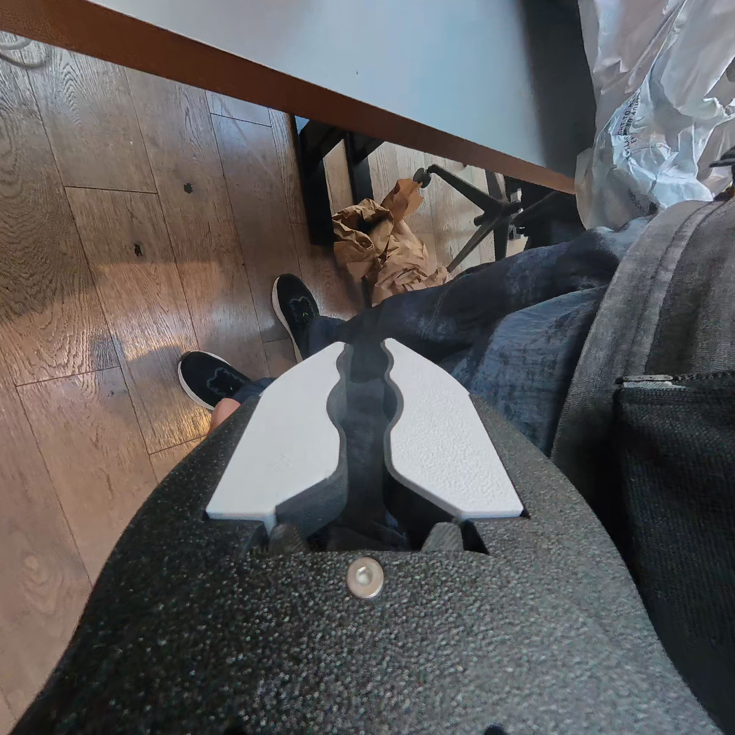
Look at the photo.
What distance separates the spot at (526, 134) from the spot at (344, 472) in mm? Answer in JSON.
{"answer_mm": 448}
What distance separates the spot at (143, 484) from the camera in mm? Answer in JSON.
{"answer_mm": 742}
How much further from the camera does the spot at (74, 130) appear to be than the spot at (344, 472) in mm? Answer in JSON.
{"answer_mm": 571}
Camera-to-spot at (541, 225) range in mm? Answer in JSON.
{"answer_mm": 985}
